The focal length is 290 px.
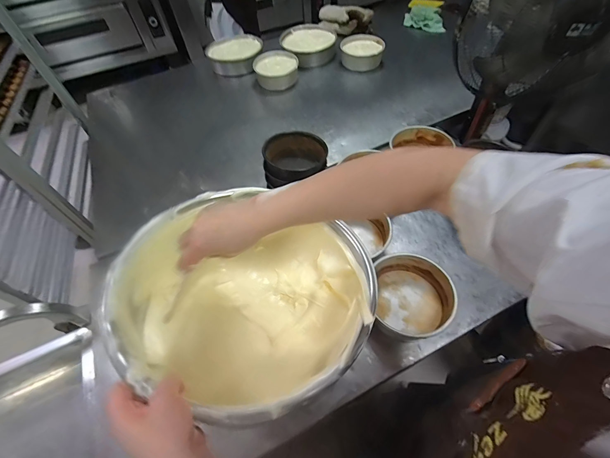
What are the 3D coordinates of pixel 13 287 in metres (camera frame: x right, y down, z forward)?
(-1.213, 0.242, 1.226)

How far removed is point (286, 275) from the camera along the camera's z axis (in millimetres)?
569

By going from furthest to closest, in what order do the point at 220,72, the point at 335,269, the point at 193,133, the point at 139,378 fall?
the point at 220,72
the point at 193,133
the point at 335,269
the point at 139,378

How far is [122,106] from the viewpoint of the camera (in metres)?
1.438

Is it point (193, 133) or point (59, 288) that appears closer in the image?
point (193, 133)

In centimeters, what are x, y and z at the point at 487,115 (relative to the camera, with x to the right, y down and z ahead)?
(65.3, -40.6, 105.6)

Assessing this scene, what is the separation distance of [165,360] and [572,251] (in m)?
0.493

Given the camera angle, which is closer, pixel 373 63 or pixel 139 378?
pixel 139 378

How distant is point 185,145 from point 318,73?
0.671 meters

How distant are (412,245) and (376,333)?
25.6cm

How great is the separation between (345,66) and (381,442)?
142.4 cm

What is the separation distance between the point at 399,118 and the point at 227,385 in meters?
1.033

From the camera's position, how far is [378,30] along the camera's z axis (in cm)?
152.7

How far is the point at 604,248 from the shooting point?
19.3 centimetres

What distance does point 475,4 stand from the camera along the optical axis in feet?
2.283

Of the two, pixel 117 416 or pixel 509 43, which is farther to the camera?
pixel 509 43

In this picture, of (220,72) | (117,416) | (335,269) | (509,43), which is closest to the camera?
(117,416)

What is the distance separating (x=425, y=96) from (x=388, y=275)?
2.740 feet

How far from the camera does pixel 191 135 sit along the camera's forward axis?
3.906 ft

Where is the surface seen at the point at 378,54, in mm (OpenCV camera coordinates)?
(318, -755, 1275)

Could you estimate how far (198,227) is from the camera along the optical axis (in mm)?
360

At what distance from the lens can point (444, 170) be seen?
29.1 centimetres

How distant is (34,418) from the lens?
28.75 inches
